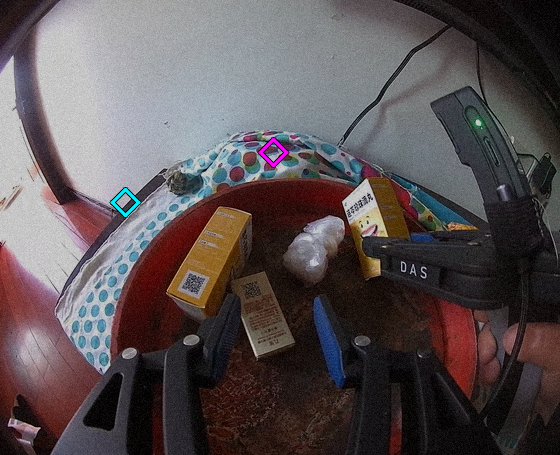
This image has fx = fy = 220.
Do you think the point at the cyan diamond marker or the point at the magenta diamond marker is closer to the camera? The point at the magenta diamond marker
